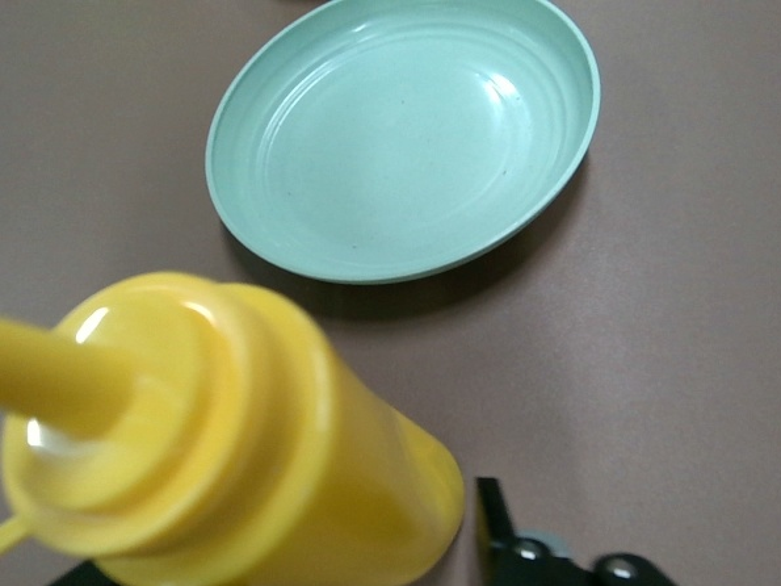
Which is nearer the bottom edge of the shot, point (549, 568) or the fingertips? point (549, 568)
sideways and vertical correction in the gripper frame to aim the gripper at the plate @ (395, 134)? 0.1 inches left / 5.6 inches up
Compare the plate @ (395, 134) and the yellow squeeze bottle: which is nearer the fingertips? yellow squeeze bottle
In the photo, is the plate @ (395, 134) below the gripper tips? no
